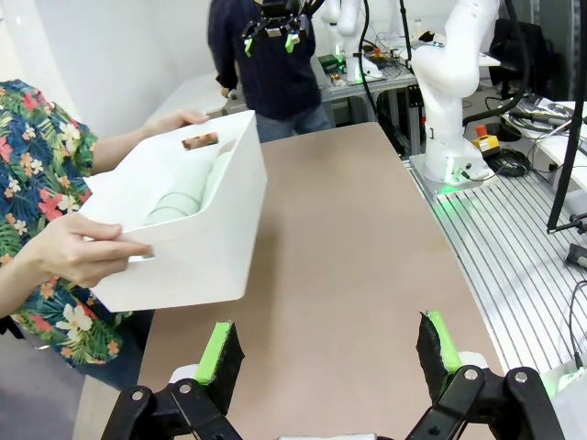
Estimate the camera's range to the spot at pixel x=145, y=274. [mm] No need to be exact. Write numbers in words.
three hundred ninety-one millimetres
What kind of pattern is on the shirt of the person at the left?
A colorful floral print
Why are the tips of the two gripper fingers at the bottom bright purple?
They aren't purple; the strips on those fingers are bright green.
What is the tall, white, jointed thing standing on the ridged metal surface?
It is a robot arm.
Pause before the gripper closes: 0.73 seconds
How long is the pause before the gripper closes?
0.73 seconds
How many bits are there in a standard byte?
Eight bits
